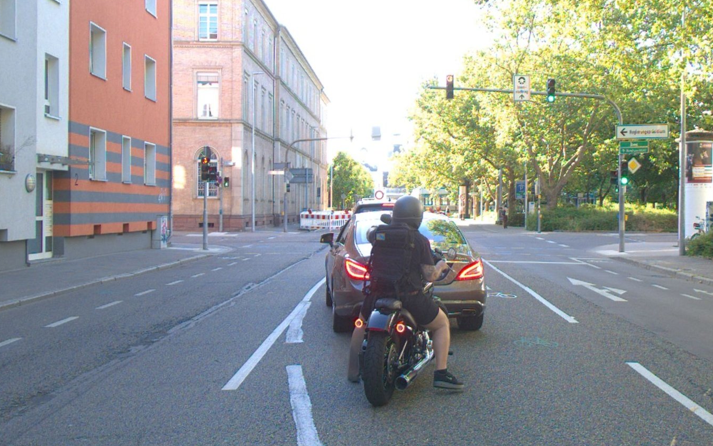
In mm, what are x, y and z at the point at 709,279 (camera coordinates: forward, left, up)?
(18652, -7898, -1213)

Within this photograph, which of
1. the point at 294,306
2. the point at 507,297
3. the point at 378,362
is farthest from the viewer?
the point at 507,297

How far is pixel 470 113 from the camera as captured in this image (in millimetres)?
69995

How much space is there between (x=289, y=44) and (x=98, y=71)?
136 ft

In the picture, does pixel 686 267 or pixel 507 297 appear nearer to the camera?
pixel 507 297

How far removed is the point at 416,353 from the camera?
6.33m

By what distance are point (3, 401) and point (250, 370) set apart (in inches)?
84.4

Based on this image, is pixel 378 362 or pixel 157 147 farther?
pixel 157 147

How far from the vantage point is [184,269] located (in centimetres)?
2196

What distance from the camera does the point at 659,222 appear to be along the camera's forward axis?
50.8 metres

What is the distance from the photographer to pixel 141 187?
92.4ft

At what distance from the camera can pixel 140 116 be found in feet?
92.2

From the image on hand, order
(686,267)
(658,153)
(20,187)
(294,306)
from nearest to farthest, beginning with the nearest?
(294,306) → (20,187) → (686,267) → (658,153)

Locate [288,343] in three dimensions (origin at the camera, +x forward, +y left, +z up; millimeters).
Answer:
(9812, 776, -1300)

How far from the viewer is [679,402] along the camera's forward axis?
663cm

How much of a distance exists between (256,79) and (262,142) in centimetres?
426

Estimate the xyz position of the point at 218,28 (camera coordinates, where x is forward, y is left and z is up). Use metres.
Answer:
(48.67, 7.76, 10.47)

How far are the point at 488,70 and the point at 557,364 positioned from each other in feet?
151

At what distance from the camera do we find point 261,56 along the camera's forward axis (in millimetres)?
55393

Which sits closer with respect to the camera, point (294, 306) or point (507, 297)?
point (294, 306)

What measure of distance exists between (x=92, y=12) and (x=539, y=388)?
65.3 feet

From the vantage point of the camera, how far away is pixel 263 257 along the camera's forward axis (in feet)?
86.0

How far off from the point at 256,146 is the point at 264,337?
145ft
